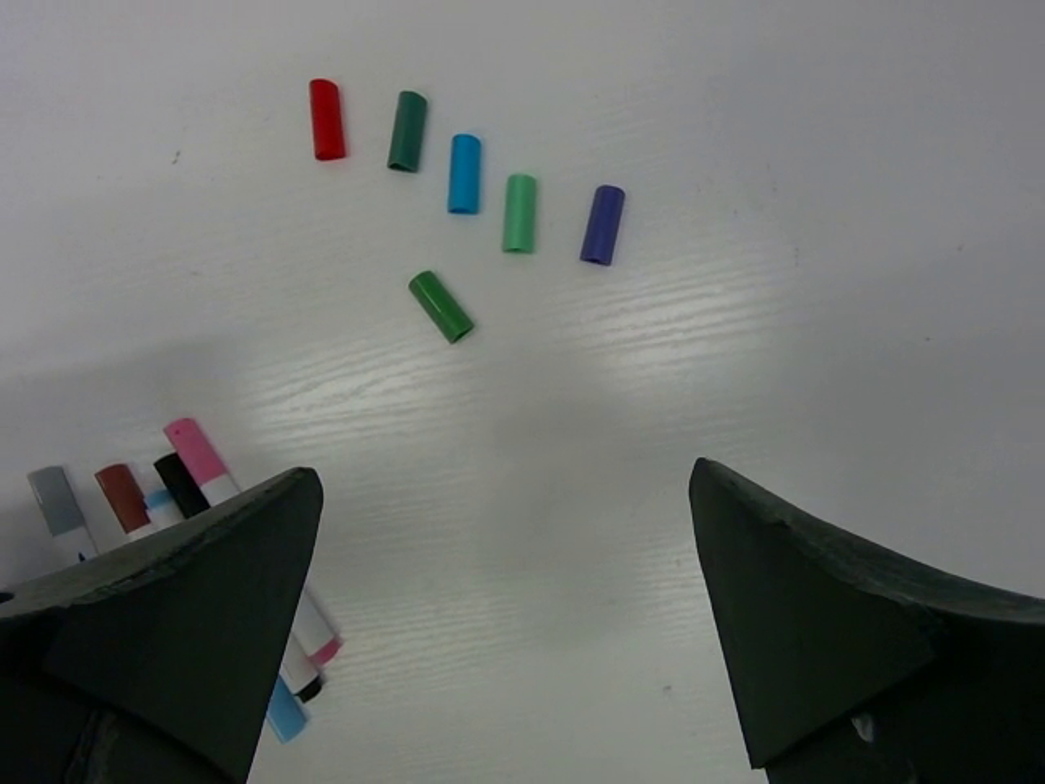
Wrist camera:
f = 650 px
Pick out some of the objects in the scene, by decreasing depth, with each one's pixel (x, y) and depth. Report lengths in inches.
- gray marker: [64, 518]; 11.0 in
- red marker cap: [118, 482]; 11.0 in
- pink marker: [317, 637]; 10.8 in
- dark green marker cap: [440, 304]; 10.5 in
- red marker cap: [325, 105]; 10.4 in
- dark green marker cap: [407, 139]; 10.3 in
- blue marker cap: [466, 151]; 10.3 in
- green marker cap: [521, 190]; 10.3 in
- blue marker cap: [608, 201]; 10.2 in

